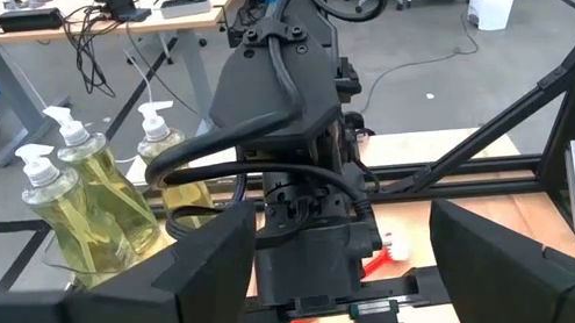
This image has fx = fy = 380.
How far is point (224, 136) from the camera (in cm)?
16.2
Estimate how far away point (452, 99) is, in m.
2.402
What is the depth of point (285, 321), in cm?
21.6
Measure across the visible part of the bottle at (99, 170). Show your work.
Real size ≈ 25.4 cm
Edge pixels: (51, 106), (154, 243)
Size in pixels = sqrt((154 - 51)^2 + (243 - 106)^2) = 171 px
